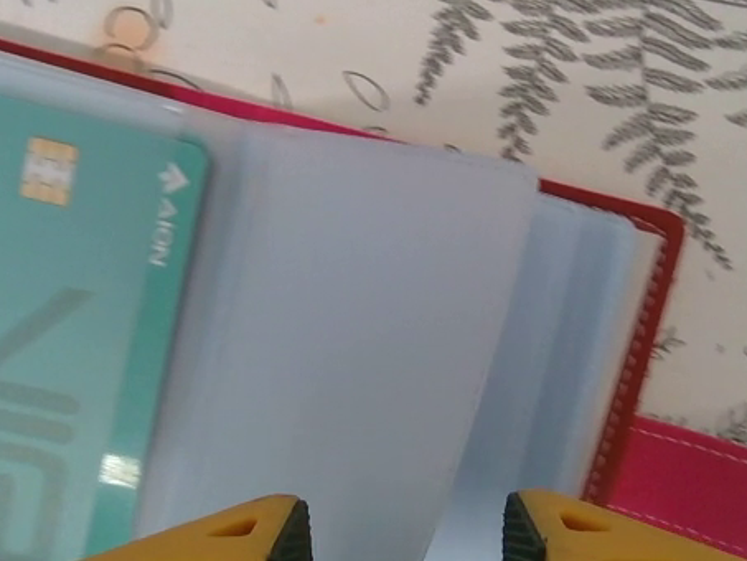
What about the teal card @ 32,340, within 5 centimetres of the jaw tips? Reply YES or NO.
NO

